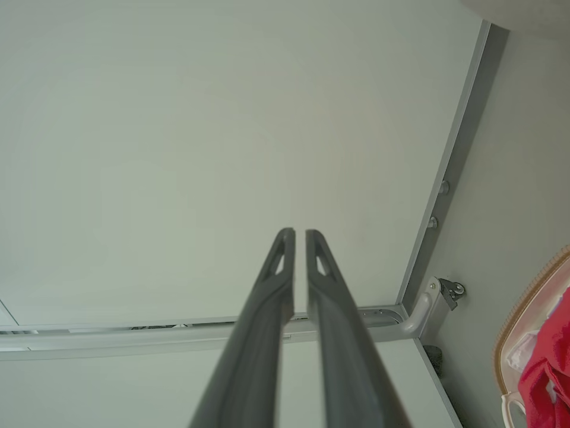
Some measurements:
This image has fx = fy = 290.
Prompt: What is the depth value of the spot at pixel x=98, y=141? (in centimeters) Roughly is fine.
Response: 57 centimeters

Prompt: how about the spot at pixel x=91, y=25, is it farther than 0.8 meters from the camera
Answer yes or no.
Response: no

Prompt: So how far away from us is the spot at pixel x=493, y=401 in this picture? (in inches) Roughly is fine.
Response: 24 inches

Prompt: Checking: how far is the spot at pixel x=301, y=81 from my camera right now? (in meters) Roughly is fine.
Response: 0.55 meters

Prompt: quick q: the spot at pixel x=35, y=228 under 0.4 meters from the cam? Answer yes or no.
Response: no

